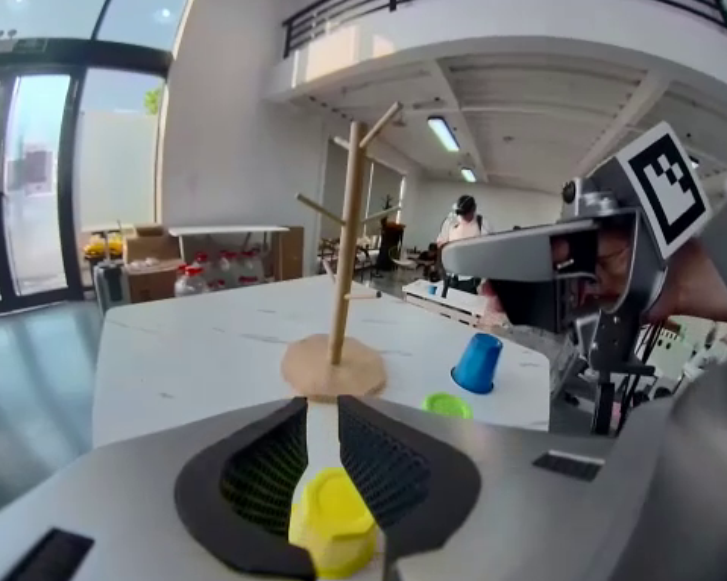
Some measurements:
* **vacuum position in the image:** not in frame
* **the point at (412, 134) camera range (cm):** 369
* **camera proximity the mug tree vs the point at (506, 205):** mug tree
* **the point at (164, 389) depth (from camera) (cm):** 21
